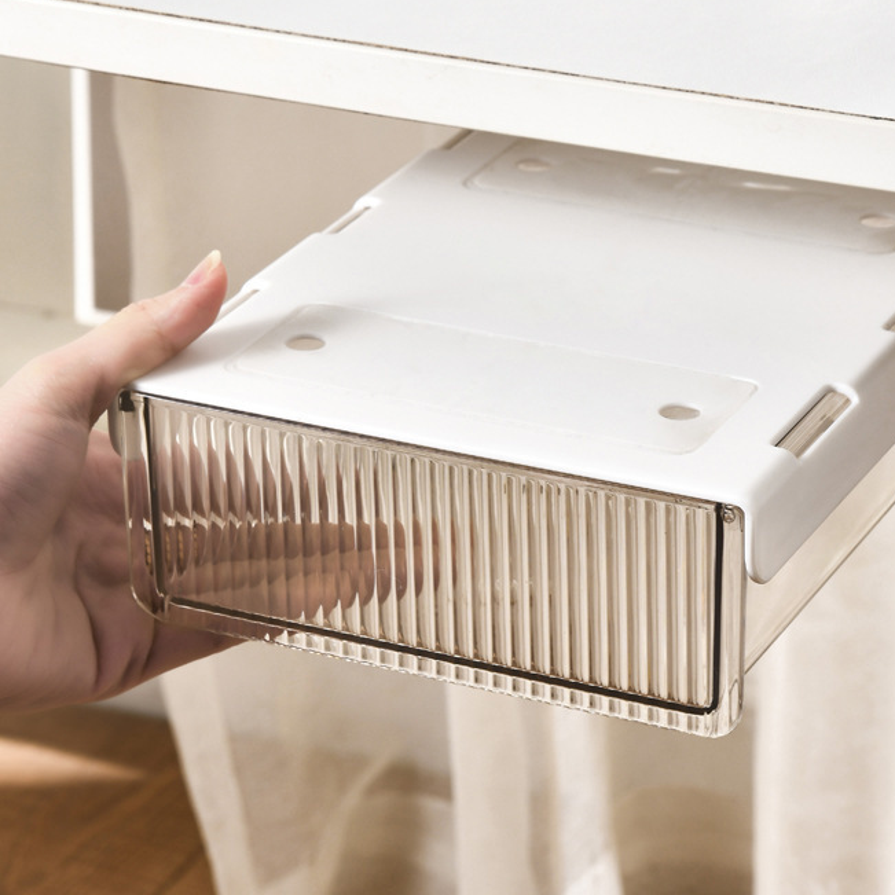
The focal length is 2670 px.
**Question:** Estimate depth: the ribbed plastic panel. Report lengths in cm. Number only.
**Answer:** 70.0

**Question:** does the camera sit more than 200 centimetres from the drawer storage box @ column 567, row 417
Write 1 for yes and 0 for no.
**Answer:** 0

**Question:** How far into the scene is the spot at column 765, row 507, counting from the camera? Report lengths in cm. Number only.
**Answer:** 64.4

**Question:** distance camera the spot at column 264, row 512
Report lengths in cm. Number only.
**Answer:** 71.6

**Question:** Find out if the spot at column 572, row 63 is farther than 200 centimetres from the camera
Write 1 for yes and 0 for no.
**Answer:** 0

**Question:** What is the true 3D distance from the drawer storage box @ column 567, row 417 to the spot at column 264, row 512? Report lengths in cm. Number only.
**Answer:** 9.9

